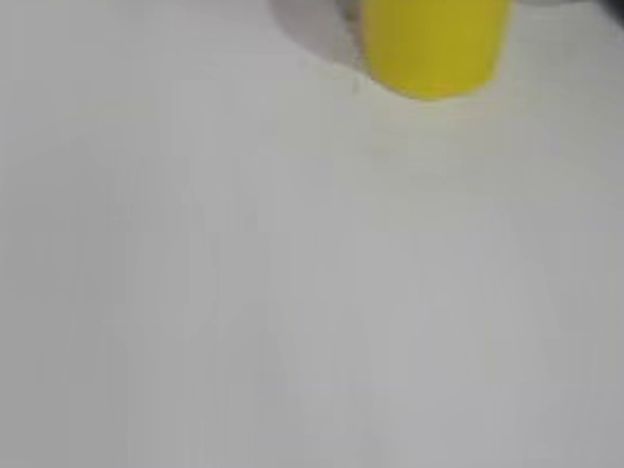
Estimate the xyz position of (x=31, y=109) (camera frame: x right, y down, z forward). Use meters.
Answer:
(-0.100, -0.044, 0.416)

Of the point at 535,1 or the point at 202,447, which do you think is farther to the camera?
the point at 535,1

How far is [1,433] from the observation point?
0.325m

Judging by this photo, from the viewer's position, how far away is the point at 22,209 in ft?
1.259

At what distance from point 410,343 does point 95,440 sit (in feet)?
0.317

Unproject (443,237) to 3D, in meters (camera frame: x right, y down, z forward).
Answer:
(0.042, 0.001, 0.375)

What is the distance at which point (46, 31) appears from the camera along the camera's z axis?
1.463 ft

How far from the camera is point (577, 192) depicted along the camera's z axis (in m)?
0.388

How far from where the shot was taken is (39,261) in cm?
36.8

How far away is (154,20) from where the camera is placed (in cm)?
45.1

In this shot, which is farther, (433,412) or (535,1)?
(535,1)

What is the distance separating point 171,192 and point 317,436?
0.352ft

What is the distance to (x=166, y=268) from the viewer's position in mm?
367

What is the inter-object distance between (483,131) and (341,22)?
3.03 inches

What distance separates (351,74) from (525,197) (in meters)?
0.083

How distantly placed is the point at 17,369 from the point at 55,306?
1.01 inches

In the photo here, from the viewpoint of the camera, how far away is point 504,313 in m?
0.354

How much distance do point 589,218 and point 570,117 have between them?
1.90 inches

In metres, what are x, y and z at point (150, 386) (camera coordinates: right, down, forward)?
(-0.047, 0.045, 0.336)

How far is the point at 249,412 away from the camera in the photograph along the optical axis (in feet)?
1.083
